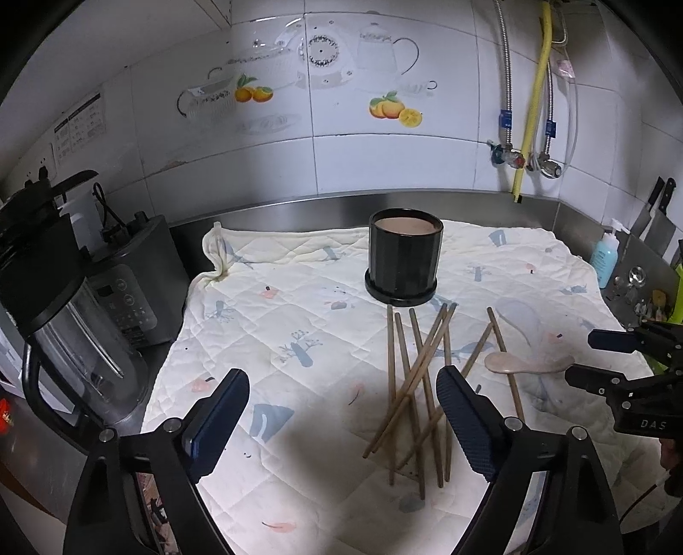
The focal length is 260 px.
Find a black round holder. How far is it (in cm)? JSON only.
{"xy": [406, 238], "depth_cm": 31.1}
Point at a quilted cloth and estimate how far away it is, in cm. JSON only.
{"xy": [285, 309], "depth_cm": 37.5}
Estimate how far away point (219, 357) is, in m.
0.30
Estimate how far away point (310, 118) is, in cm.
36.7
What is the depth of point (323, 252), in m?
0.48
